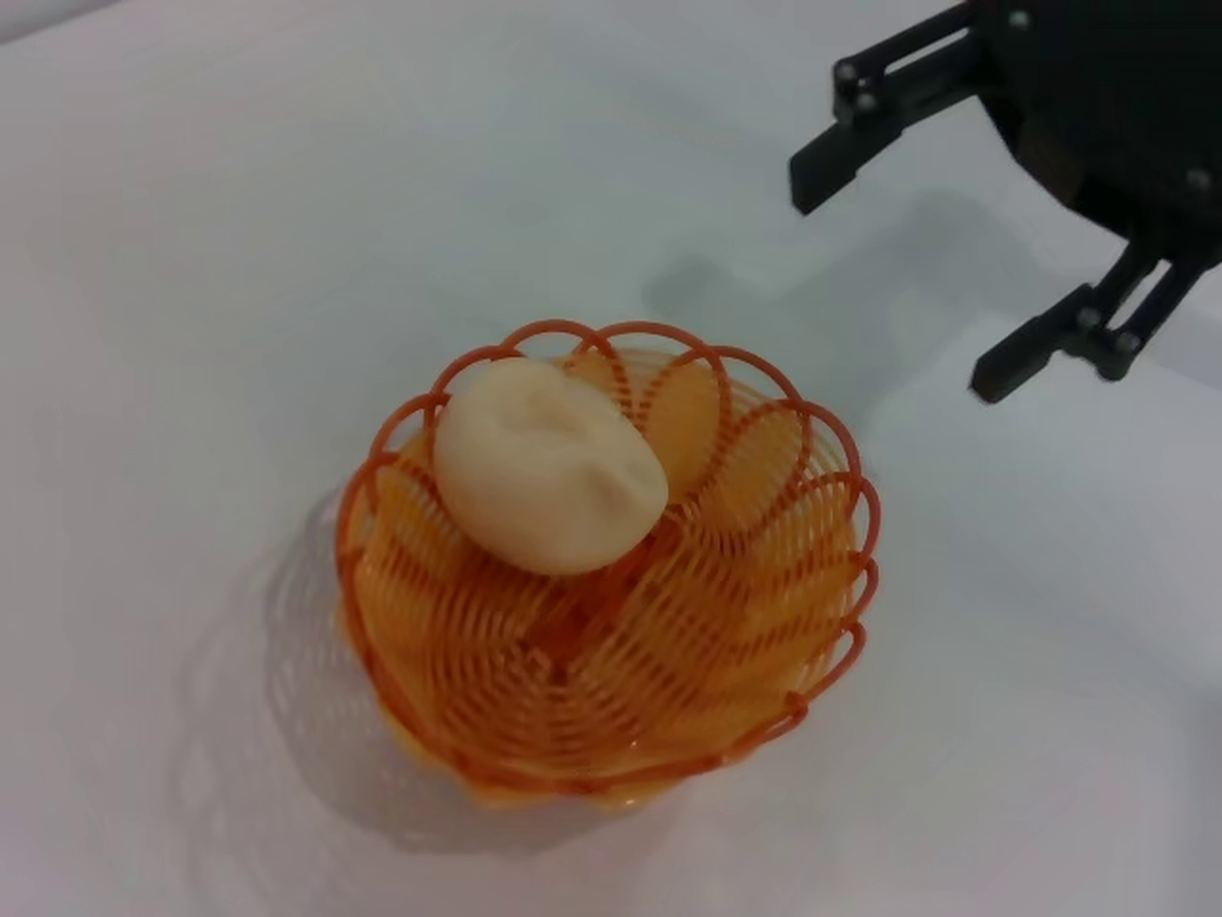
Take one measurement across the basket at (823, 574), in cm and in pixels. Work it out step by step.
Actual span: about 14.9 cm
Opposite edges: (336, 556), (875, 565)
Apparent span = sqrt((875 - 336)^2 + (565 - 556)^2) = 539 px
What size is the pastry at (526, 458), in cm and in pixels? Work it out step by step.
Actual span: about 6.7 cm
Opposite edges: (442, 408), (648, 532)
Apparent span = sqrt((648 - 442)^2 + (532 - 408)^2) = 240 px
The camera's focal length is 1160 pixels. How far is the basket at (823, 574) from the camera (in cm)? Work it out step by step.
Distance = focal length * actual span / apparent span = 1160 * 14.9 / 539 = 32.1 cm
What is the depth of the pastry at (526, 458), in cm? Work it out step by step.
Distance = focal length * actual span / apparent span = 1160 * 6.7 / 240 = 32.4 cm
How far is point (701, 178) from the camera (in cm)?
53.6
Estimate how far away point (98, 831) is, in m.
0.265
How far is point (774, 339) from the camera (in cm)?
47.0
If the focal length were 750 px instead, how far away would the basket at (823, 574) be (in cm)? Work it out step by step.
Distance = focal length * actual span / apparent span = 750 * 14.9 / 539 = 20.7 cm
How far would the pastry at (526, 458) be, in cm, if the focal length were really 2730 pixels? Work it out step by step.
Distance = focal length * actual span / apparent span = 2730 * 6.7 / 240 = 76.2 cm
